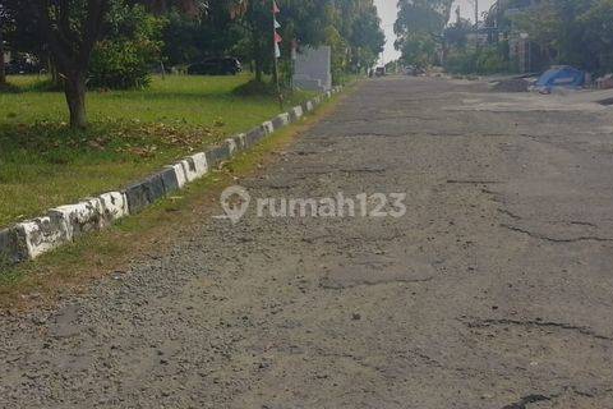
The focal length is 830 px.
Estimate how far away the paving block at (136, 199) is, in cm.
714.1
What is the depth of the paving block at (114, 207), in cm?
657.8
